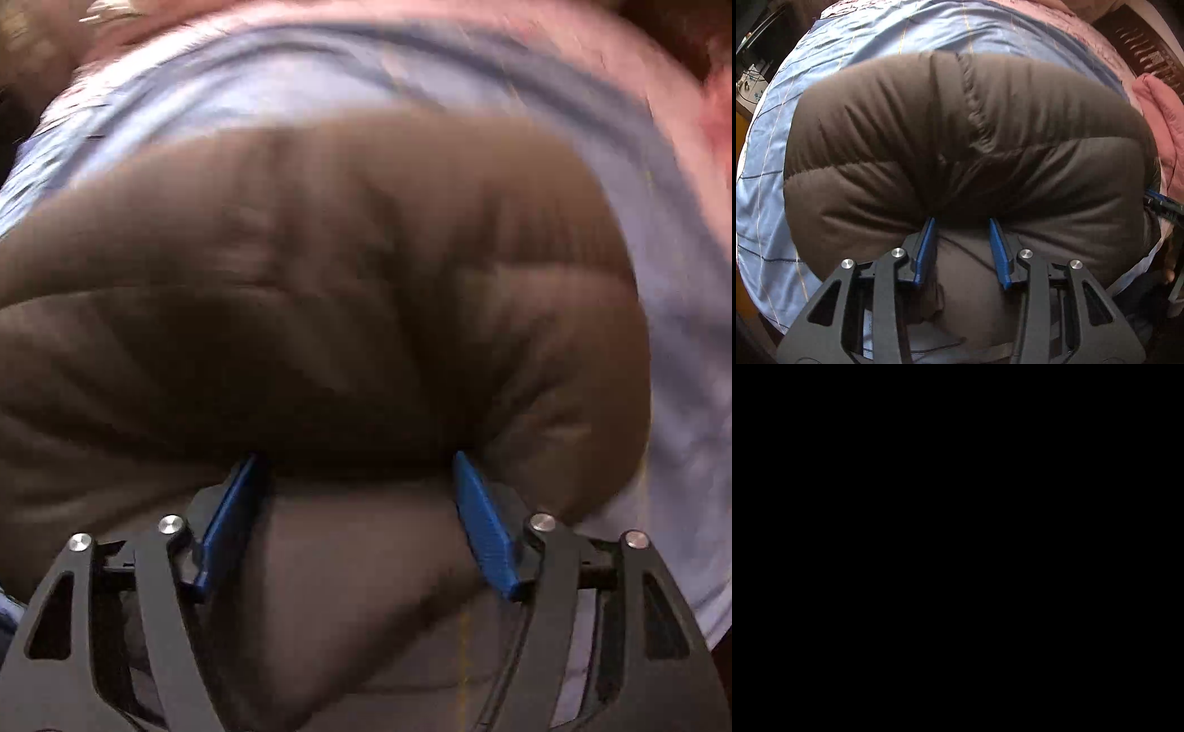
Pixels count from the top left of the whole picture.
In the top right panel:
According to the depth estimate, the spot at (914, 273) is 6.4 centimetres from the camera.
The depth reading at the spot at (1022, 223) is 10.4 centimetres.
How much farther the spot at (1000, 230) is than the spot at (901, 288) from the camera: 3.1 centimetres.
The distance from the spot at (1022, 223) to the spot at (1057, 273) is 4.5 centimetres.
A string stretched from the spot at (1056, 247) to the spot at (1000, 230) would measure 3.8 centimetres.
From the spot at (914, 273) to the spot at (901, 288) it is 1.0 centimetres.
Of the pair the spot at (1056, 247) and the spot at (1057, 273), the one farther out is the spot at (1056, 247).
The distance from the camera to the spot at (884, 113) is 8.1 centimetres.
